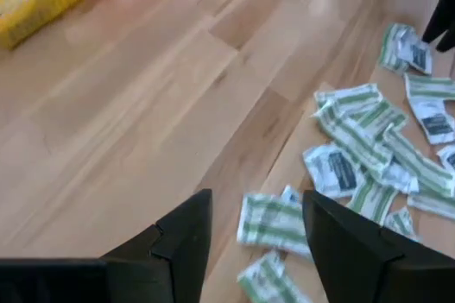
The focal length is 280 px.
the narrow white-and-green strip located at (435, 177) sideways distance from gripper (centimetres; count right as positive) = 19.1
forward gap from the gripper tips along the approach axis to the narrow white-and-green strip located at (435, 177) (centimetres) = 15.5
